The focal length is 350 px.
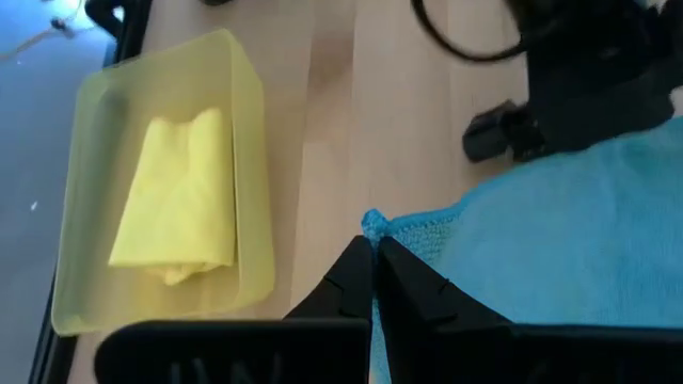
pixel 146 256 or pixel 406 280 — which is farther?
pixel 146 256

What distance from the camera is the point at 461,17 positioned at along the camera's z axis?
324mm

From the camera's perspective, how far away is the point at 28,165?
1708mm

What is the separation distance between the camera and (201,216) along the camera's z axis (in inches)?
12.05

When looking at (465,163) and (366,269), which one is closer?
(366,269)

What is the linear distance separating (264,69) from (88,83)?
181 millimetres

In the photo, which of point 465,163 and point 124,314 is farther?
point 124,314

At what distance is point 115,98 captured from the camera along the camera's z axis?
378 mm

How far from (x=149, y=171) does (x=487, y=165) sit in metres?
0.310

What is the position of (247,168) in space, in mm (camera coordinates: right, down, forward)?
(-85, -24, 300)

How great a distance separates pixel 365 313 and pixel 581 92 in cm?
16.8

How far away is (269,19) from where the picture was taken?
1.288 ft

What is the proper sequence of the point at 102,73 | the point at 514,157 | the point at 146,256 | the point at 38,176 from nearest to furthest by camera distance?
1. the point at 514,157
2. the point at 146,256
3. the point at 102,73
4. the point at 38,176

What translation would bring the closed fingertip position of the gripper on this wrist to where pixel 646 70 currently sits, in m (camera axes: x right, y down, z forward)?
(0.120, -0.073, 0.038)

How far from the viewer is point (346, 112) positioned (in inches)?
13.13

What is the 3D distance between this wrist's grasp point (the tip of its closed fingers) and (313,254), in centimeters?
20.3

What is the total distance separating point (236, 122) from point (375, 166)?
12.7 cm

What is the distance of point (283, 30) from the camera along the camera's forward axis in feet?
1.255

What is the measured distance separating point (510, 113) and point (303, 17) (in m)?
0.254

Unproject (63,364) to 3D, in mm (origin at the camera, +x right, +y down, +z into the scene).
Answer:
(-288, 173, 351)

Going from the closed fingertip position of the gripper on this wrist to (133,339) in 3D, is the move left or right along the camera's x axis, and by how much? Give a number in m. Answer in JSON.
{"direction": "left", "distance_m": 0.031}

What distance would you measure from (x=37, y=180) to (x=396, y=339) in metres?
2.181

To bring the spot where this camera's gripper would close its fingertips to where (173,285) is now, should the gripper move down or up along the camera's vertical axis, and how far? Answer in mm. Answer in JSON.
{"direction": "down", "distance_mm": 69}

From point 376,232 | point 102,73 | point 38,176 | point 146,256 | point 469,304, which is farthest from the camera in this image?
point 38,176

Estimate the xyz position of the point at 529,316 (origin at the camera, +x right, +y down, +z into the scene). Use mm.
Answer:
(114, 74, 211)

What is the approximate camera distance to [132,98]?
38.2cm

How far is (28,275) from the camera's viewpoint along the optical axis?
150.8 centimetres
